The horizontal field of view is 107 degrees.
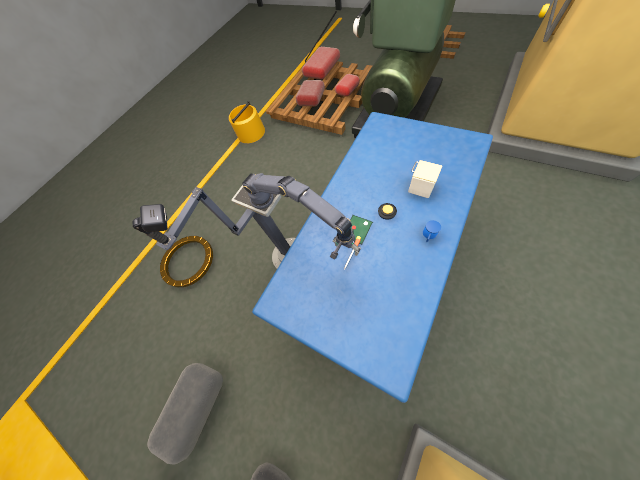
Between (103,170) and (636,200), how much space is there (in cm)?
590.3

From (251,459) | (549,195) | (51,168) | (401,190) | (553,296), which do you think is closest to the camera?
(401,190)

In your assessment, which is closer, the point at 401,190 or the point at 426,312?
the point at 426,312

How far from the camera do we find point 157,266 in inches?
96.37

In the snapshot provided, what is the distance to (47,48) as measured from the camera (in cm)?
294.9

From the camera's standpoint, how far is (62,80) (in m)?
3.151

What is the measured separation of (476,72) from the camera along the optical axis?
2.998 m

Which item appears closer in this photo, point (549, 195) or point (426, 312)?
point (426, 312)

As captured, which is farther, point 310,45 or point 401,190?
point 310,45

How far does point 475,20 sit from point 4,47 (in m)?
6.072

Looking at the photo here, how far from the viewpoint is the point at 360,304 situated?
1148 mm

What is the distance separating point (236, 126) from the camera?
9.369ft

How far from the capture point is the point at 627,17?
1418mm

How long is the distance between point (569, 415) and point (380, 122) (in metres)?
2.265

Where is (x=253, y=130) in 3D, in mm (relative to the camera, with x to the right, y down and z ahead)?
(-830, -1367, 2931)

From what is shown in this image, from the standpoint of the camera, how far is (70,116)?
3337 millimetres

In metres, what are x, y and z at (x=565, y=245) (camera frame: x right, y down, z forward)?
(2.015, 0.045, 1.927)

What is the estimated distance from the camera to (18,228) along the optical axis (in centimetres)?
303.1

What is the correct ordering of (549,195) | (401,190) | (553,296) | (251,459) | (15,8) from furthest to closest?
(15,8) → (549,195) → (553,296) → (251,459) → (401,190)

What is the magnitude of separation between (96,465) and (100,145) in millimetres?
3972

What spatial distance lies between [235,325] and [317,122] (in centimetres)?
238.5

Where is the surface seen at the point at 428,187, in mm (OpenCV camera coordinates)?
(586, -284, 1269)

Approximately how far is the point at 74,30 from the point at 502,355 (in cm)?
593.9
